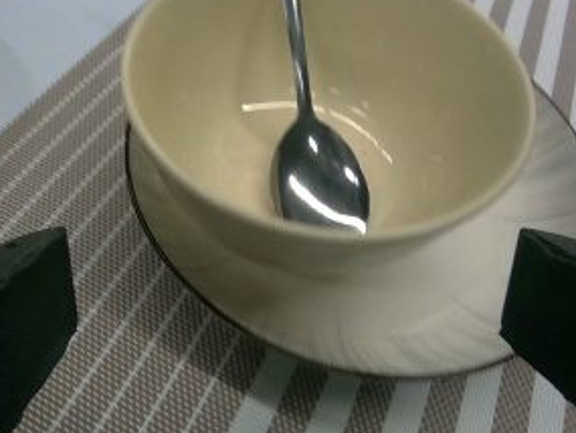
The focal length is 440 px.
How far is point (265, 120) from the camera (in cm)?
19.3
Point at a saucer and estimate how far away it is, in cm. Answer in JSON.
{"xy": [401, 320], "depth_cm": 15.7}
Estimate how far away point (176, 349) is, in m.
0.155
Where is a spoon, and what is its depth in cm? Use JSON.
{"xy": [322, 197], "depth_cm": 15.1}
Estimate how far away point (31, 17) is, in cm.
24.3
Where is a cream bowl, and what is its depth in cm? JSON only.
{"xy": [423, 81], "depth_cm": 16.7}
